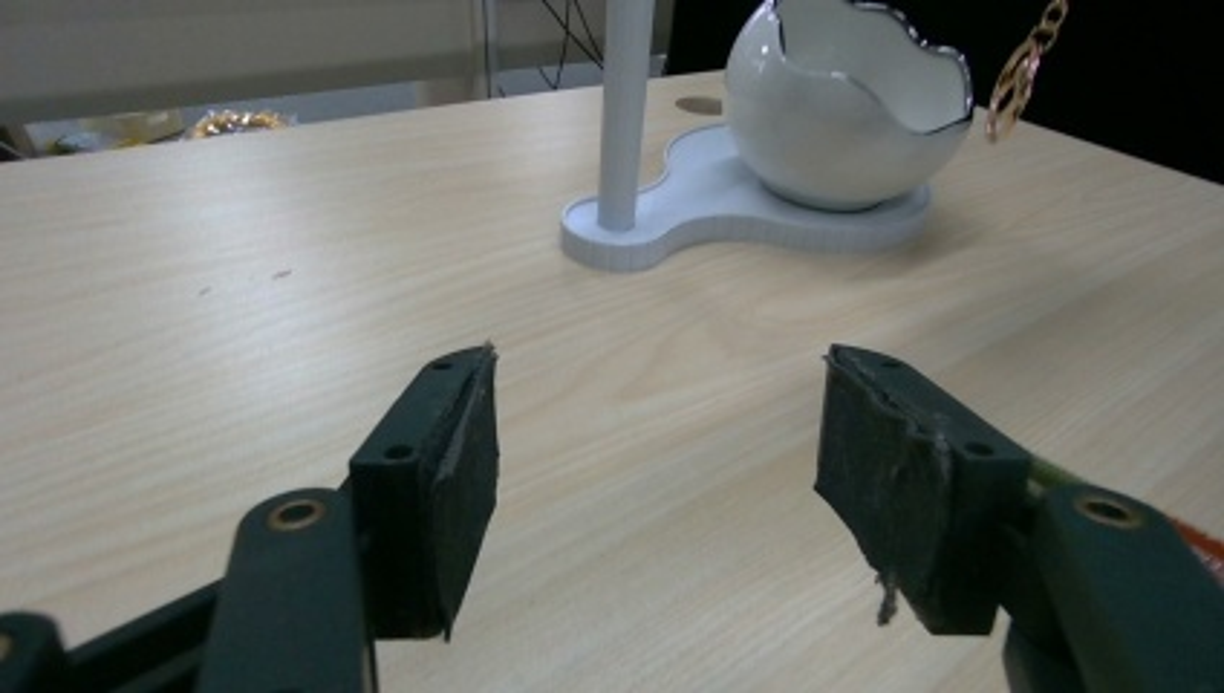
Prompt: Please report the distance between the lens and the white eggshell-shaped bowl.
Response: ~293 mm.

